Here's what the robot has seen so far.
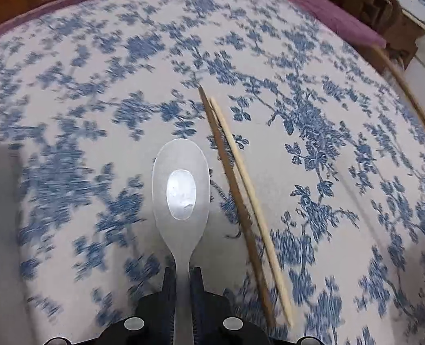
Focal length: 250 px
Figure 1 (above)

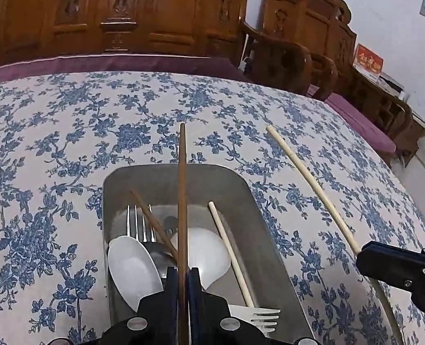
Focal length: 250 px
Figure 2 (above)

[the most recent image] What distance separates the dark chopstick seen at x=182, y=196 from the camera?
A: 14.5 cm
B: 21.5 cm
A
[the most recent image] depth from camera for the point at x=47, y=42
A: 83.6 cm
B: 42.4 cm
A
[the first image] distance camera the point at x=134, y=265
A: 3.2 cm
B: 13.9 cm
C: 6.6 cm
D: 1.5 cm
B
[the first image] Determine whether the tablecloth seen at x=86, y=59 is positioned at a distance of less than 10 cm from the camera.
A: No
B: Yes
A
